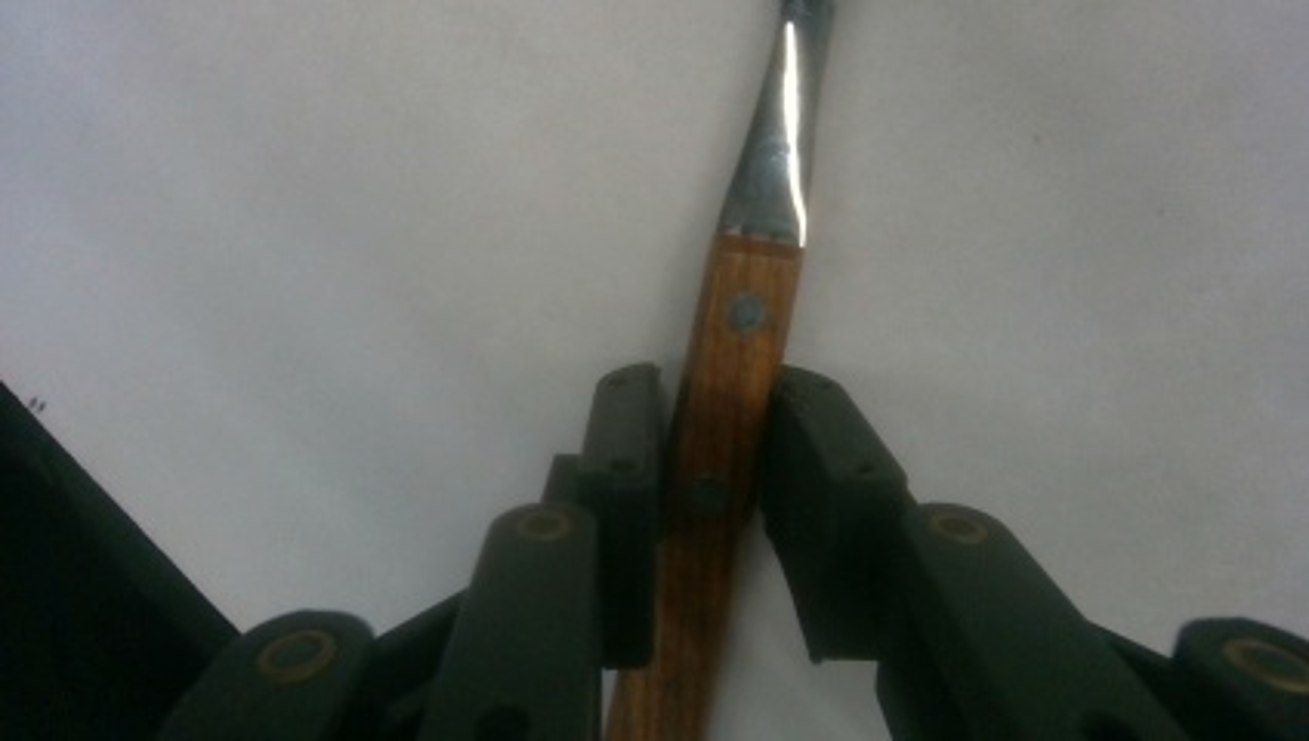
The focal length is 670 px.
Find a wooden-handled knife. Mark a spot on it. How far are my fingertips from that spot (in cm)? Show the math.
Where the fingertips would meet: pixel (706, 410), depth ≈ 11.2 cm
Wooden-handled knife: pixel (757, 251), depth ≈ 8.2 cm
Ahead = object depth - fingertip depth = 8.2 - 11.2 = -3.0 cm
Right of the fingertips ≈ 0.4 cm
Down from the fingertips ≈ -2.1 cm
Straight-line distance = √(ahead² + right² + down²) = √((-3.0)² + 0.4² + (-2.1)²) = 3.7 cm
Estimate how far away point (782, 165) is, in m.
0.09
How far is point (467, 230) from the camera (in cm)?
11.0
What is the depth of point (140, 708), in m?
0.12
